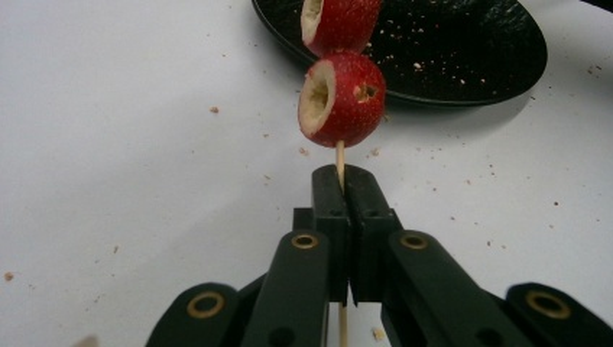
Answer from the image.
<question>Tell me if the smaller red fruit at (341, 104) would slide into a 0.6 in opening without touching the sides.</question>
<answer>no</answer>
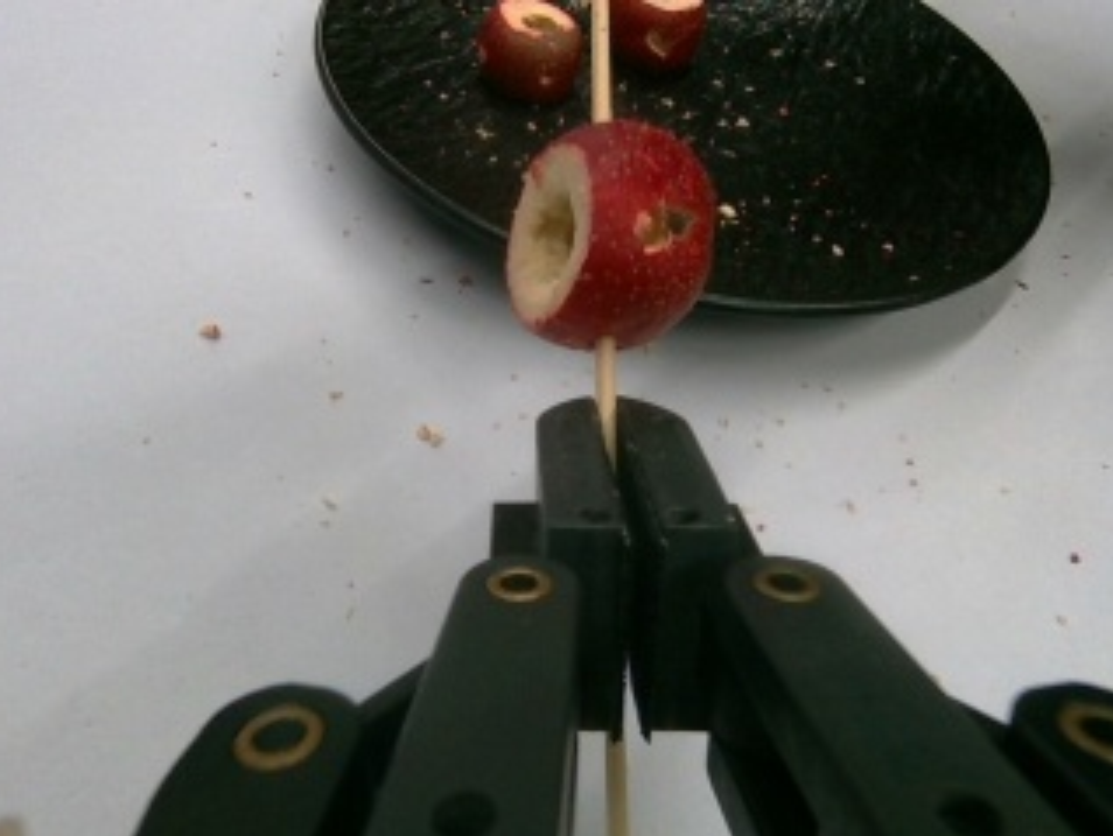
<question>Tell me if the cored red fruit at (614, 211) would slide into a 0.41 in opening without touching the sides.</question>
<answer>no</answer>
